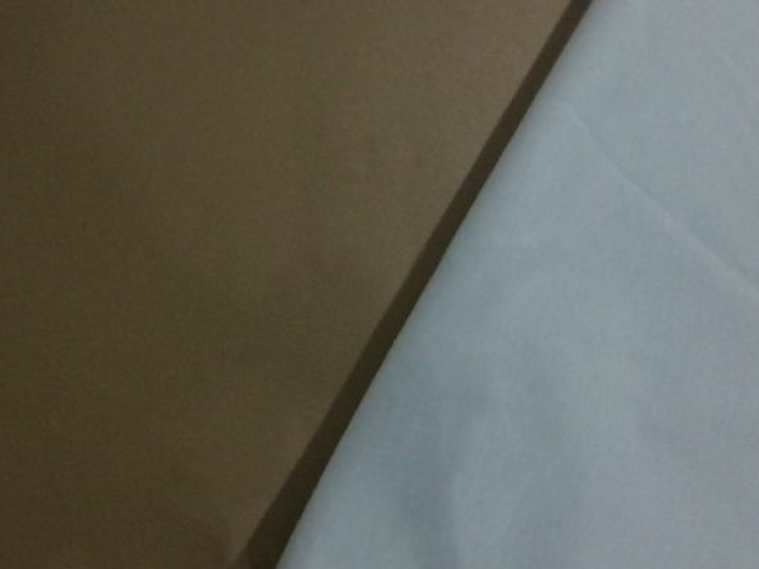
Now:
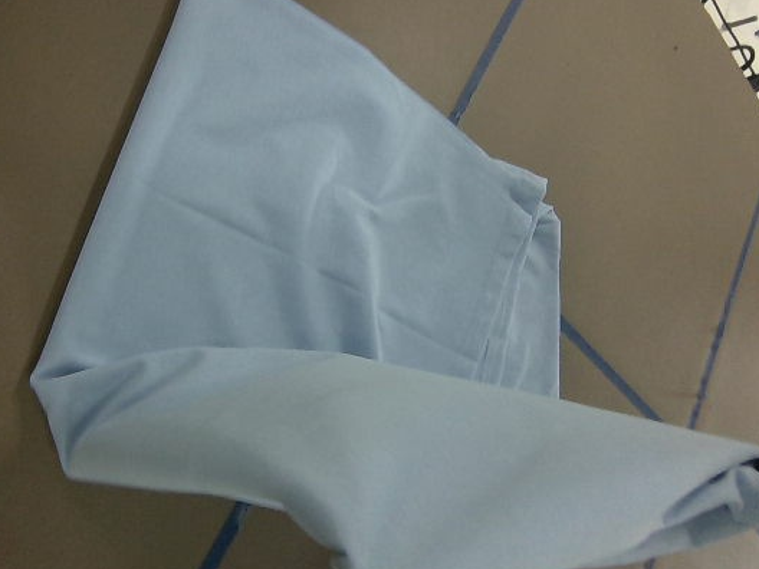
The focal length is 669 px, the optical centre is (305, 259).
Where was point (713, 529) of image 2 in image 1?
out of view
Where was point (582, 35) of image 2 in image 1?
out of view
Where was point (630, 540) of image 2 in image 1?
out of view
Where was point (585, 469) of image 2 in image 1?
out of view
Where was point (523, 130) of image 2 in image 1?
out of view
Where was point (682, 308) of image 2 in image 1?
out of view
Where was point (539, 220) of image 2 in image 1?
out of view
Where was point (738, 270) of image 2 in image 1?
out of view
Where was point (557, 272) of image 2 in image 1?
out of view
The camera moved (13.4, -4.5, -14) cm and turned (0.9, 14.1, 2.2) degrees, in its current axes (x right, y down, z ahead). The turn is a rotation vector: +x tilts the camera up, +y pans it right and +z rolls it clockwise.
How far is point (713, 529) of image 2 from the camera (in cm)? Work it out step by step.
In image 1: out of view, so can't triangulate
Depth ≈ 27.2 cm
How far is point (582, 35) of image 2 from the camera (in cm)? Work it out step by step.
In image 1: out of view, so can't triangulate
Depth ≈ 58.0 cm
